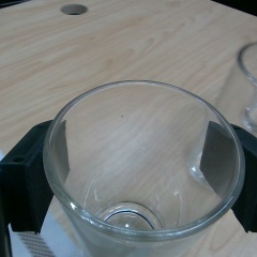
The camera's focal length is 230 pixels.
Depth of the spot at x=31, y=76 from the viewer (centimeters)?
around 28 cm
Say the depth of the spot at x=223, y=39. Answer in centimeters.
around 38 cm
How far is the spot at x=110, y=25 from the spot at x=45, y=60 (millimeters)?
around 141 mm
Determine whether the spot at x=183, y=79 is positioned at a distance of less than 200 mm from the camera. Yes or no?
no
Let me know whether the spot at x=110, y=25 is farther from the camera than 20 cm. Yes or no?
yes
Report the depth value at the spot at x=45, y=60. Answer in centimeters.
around 30 cm
